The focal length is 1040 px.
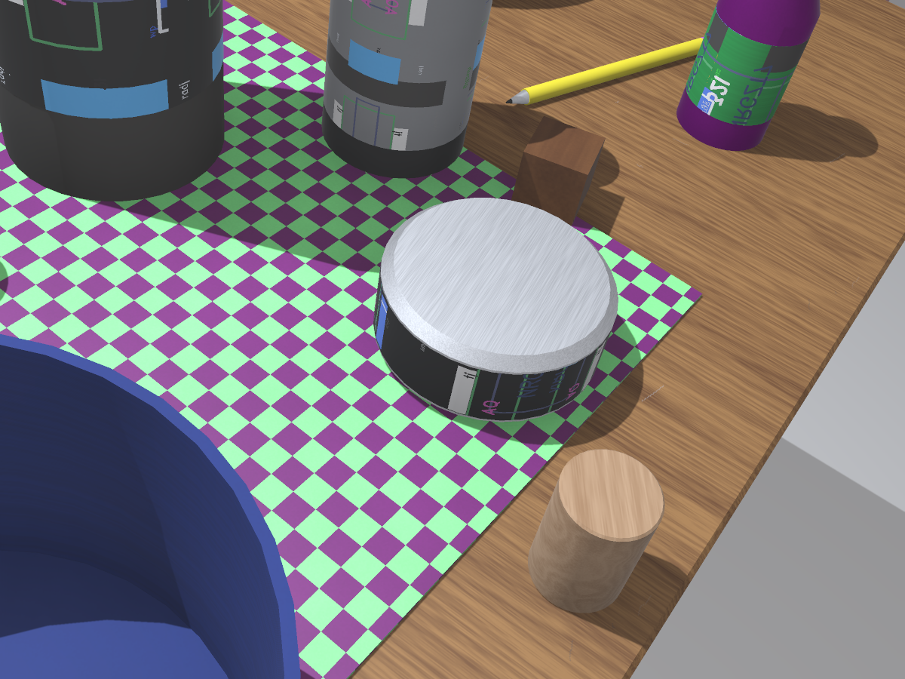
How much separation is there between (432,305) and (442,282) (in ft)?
0.038

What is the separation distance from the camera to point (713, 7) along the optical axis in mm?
582

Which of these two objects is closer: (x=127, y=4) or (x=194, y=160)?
(x=127, y=4)

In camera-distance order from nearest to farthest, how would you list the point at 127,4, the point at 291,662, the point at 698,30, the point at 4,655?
the point at 291,662, the point at 4,655, the point at 127,4, the point at 698,30

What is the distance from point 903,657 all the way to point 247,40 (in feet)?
3.804

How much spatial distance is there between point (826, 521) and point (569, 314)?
1176 millimetres

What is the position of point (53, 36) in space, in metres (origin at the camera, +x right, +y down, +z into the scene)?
(-0.135, -0.102, 0.351)

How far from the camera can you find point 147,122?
384 mm

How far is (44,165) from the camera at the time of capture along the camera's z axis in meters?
0.397

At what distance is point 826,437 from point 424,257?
1278 mm

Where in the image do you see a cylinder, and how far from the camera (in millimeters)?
[594, 529], 289 millimeters

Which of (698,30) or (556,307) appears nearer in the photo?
(556,307)

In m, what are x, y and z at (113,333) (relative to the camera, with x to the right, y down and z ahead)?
(-0.119, -0.002, 0.363)

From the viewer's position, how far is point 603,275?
0.369 m

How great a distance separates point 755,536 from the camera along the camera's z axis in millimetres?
1369

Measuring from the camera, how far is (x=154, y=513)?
0.863ft

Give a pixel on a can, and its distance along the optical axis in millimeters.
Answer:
(493, 308), 350 millimeters

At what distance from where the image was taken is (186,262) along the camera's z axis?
0.391m

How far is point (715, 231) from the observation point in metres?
0.453
